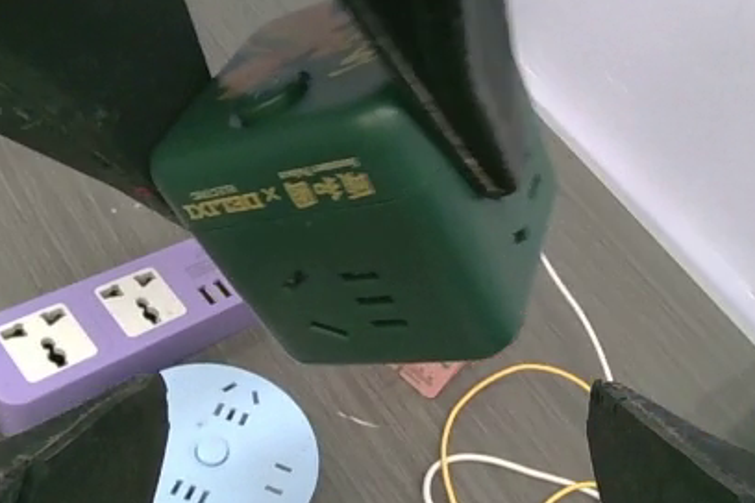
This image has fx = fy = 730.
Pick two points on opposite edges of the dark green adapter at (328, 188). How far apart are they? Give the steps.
True size ≈ 7.1 cm
Opposite edges: (185, 112), (528, 295)
Size in the image = √((528 - 185)² + (295 - 112)²) = 389 px
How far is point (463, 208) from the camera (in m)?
0.115
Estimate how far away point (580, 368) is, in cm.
47.7
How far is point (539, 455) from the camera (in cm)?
42.5
